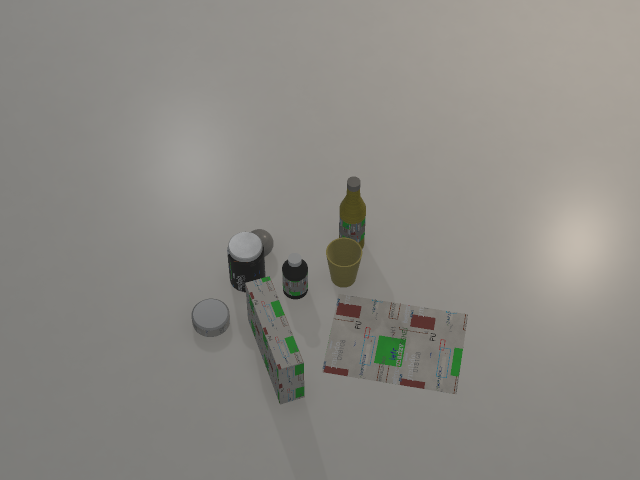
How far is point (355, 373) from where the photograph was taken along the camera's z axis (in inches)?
112.83

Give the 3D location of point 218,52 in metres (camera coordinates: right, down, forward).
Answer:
(-0.267, -0.493, 3.442)

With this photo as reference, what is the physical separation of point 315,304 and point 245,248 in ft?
0.700

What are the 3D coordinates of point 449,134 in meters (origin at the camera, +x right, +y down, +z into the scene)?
(0.324, -0.264, 3.275)

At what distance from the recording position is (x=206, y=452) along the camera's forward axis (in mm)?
2752

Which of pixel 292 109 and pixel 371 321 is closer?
pixel 371 321

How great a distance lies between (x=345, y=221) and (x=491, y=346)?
43.0 cm

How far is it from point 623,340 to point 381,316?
541mm

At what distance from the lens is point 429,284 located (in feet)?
9.862

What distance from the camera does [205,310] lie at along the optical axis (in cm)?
292.1

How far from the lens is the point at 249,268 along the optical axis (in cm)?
290.9

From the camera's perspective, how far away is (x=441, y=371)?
2.869 meters

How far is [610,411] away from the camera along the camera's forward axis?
9.224 ft

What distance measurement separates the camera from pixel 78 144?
325.3 centimetres

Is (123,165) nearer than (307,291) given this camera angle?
No

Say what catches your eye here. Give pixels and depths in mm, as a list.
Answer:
- cup [343, 261]: 3015 mm

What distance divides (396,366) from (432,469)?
257 millimetres
